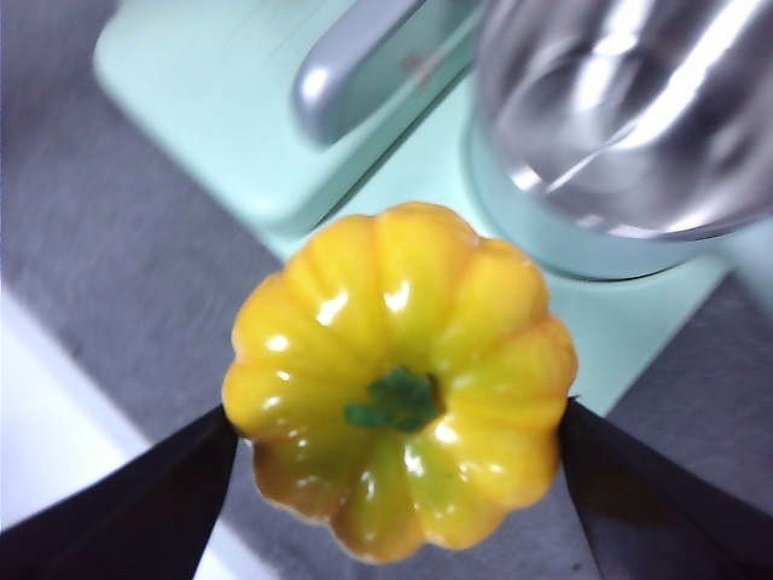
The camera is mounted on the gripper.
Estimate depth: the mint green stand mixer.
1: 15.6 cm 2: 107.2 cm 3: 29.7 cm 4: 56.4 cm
3
